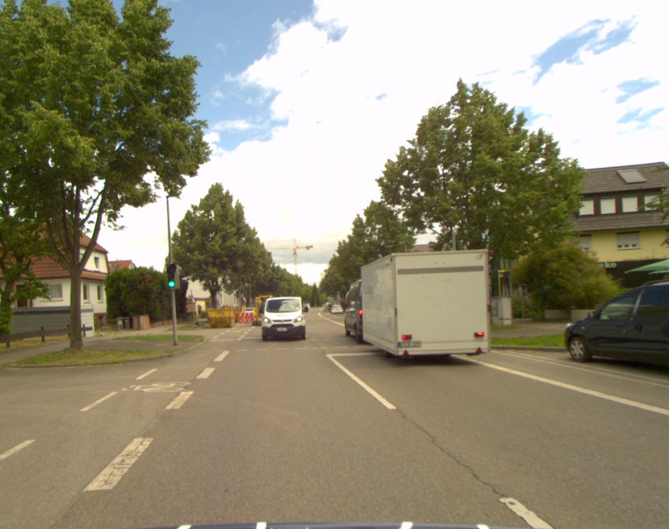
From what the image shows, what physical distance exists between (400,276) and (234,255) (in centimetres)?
3329

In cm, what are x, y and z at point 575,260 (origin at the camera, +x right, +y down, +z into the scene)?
(1154, -8, 2392)

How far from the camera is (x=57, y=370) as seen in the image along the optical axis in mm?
10551

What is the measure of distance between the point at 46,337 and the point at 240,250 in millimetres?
21990

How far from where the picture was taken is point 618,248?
3711 cm

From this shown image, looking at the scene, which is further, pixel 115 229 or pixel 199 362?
pixel 115 229

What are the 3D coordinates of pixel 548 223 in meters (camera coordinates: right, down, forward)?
(9.19, -1.70, 21.50)

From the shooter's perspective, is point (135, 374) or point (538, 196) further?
point (538, 196)

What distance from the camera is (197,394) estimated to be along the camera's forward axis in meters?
7.83

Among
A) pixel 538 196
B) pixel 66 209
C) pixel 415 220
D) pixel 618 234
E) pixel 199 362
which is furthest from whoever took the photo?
pixel 618 234

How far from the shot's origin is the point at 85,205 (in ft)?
47.5

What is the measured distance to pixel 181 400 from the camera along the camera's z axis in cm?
736

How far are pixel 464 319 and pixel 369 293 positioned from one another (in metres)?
3.74

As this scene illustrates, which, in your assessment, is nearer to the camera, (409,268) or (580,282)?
(409,268)

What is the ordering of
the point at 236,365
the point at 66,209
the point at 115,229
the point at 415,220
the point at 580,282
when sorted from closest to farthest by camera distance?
the point at 236,365 → the point at 66,209 → the point at 115,229 → the point at 415,220 → the point at 580,282

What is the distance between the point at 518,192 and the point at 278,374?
51.4 feet

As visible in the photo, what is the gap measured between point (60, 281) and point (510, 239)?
100ft

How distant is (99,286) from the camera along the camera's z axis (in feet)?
116

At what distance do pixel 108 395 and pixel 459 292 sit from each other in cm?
781

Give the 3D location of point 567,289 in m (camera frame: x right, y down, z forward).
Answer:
(11.01, 1.35, 23.30)

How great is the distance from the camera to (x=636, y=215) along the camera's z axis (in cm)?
3763

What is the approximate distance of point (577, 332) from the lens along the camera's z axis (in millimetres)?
11242

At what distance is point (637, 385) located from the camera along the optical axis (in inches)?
350
